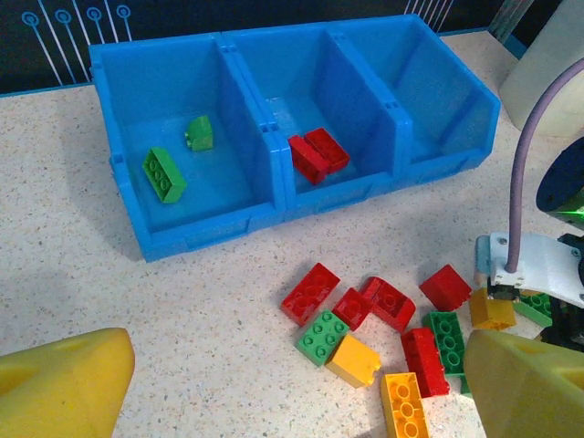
Between the green lego located at (x=443, y=323) and the bright blue three-compartment plastic tray located at (x=380, y=84), which sits closer to the robot's fingertips?
The green lego.
Toward which side of the frame must the bright blue three-compartment plastic tray located at (x=380, y=84) be moved to get to the green brick located at (x=169, y=184)? Say left or right.
Left.
Would the red lego located at (x=444, y=287) remain out of reach after the fingertips travel 60 cm straight toward it? True or false?
False.
